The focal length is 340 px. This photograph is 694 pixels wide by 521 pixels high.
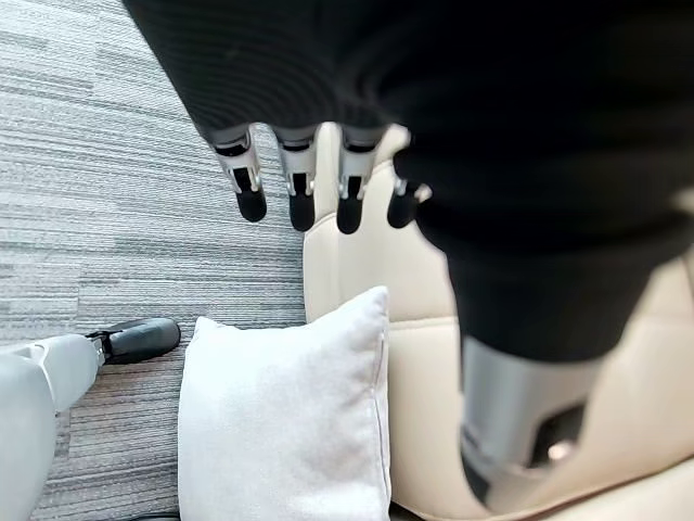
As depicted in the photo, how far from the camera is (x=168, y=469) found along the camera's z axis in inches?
22.35

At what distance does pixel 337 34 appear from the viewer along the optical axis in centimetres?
5.5

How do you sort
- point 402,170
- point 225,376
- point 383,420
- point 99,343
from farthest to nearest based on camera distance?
point 99,343 → point 225,376 → point 383,420 → point 402,170

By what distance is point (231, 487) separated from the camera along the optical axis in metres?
0.39

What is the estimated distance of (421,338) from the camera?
38.6 centimetres

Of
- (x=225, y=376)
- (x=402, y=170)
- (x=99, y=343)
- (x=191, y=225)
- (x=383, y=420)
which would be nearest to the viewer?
(x=402, y=170)

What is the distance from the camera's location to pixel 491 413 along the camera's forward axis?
6.8 centimetres

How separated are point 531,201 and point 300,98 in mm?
55

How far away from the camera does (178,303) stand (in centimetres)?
62.0

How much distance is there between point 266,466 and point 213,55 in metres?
0.40

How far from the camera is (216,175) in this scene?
0.69 meters

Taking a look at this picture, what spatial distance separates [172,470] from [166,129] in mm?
625

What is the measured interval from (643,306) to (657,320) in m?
0.04

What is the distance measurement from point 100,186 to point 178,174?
0.13 meters

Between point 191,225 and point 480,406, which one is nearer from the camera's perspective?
point 480,406

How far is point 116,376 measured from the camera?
0.56 m

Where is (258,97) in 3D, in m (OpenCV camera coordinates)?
(-0.022, -0.042, 0.078)

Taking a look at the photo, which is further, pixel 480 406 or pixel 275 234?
pixel 275 234

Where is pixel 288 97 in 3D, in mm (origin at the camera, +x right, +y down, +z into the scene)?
(-15, -42, 77)

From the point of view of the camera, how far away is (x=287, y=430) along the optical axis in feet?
1.19

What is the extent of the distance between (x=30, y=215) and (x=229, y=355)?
42.1 cm

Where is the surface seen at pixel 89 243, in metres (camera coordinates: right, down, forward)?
(-0.453, -0.063, 0.579)

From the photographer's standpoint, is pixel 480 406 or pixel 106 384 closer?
pixel 480 406
